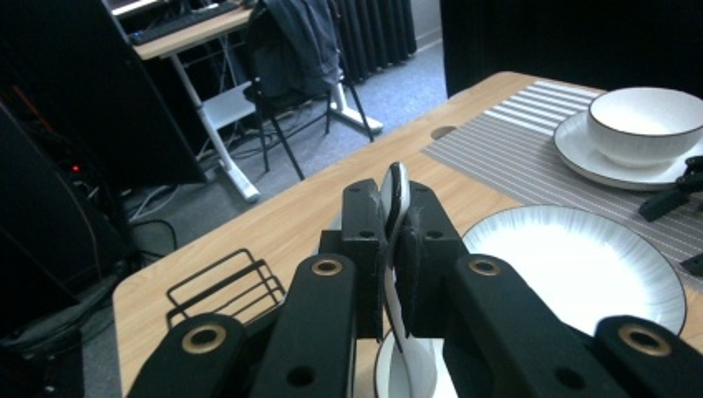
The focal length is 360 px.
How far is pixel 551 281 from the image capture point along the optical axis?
1.126 feet

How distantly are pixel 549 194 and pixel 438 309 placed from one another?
17.02 inches

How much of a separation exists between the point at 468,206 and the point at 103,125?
1.724m

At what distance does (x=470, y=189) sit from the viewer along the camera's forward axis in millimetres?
487

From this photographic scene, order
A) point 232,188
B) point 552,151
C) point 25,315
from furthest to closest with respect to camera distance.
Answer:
point 232,188, point 25,315, point 552,151

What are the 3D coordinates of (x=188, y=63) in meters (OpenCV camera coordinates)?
(-0.809, -0.676, 1.784)

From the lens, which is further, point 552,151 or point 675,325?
point 552,151

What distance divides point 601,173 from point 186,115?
6.378 feet

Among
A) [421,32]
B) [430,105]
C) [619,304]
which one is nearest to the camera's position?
[619,304]

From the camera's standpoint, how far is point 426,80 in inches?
89.79

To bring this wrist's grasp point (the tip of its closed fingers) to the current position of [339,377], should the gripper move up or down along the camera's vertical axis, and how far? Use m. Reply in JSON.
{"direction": "down", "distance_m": 0.017}

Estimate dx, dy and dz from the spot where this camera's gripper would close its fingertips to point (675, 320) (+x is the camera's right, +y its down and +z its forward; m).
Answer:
(0.235, 0.085, 0.158)

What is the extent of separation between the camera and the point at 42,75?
58.22 inches

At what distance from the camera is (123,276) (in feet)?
4.788

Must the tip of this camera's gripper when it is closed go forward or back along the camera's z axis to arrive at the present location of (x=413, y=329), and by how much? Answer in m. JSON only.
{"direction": "back", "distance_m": 0.030}

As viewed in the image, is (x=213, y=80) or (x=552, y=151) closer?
(x=552, y=151)

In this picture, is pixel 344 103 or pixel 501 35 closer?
pixel 501 35

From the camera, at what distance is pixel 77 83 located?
147.1cm

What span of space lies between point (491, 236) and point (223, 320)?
1.207 ft

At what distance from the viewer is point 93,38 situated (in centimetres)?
131.7

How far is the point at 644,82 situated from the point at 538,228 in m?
1.271

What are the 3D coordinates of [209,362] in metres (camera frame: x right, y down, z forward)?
(-0.020, 0.023, 0.051)

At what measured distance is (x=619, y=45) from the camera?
124.9 cm

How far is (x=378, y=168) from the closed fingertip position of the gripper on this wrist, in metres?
0.469

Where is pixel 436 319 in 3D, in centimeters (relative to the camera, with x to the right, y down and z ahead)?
(2.0, 2.7, 8.1)

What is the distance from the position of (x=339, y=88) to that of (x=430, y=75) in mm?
657

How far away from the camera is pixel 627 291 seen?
316mm
